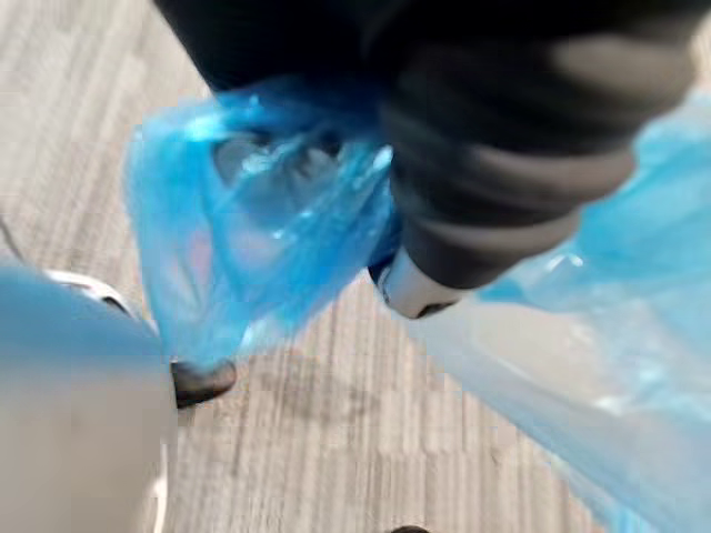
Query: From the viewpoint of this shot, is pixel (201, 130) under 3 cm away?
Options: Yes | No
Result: No
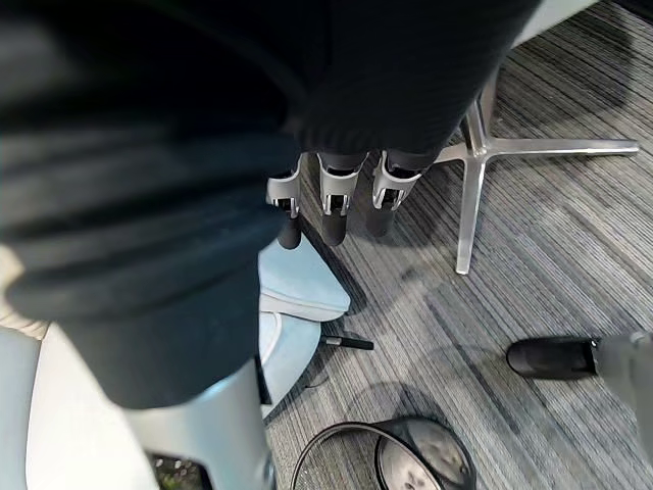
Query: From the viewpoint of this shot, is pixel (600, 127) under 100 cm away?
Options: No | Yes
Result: Yes
